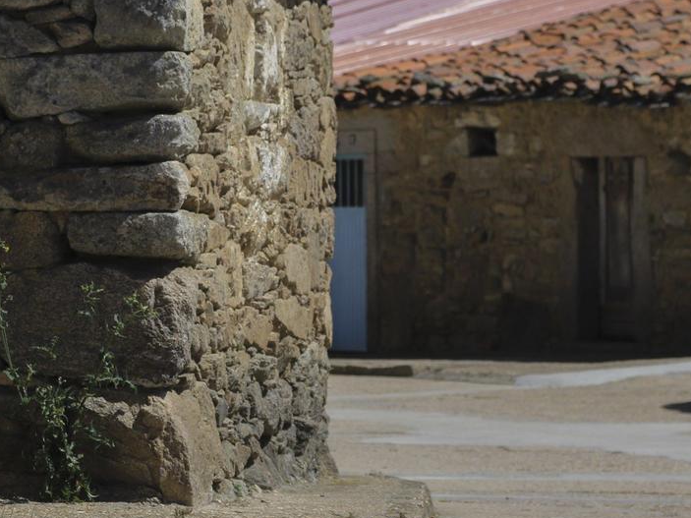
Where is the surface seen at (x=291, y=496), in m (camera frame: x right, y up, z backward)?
(-0.24, -1.06, -18.06)

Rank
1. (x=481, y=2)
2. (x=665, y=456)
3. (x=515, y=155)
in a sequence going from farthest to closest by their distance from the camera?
(x=481, y=2) > (x=515, y=155) > (x=665, y=456)

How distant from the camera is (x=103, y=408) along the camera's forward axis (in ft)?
52.9

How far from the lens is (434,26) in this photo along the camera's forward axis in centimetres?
5170

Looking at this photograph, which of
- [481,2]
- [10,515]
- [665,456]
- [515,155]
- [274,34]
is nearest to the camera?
[10,515]

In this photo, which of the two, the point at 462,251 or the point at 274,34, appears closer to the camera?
the point at 274,34

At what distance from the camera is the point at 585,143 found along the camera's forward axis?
4246 centimetres

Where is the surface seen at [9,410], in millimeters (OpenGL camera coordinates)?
(-1356, -610, -16335)

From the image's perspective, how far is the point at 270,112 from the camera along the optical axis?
18.9 metres

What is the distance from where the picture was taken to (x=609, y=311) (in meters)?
43.8

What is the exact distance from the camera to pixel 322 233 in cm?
2081

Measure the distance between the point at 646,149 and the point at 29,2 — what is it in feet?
85.1

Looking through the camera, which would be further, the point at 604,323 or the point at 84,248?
the point at 604,323

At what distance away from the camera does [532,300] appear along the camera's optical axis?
143 feet

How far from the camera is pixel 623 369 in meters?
38.4

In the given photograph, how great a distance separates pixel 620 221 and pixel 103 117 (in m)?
27.1

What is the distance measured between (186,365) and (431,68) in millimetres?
28427

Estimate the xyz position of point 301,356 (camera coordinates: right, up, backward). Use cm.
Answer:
(-22, -48, -2002)

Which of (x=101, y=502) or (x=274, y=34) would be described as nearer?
(x=101, y=502)

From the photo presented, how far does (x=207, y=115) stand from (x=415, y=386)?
20.5 meters

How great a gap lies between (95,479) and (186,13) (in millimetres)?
1909

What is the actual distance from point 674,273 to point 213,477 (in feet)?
82.2

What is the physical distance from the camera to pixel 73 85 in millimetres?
16216
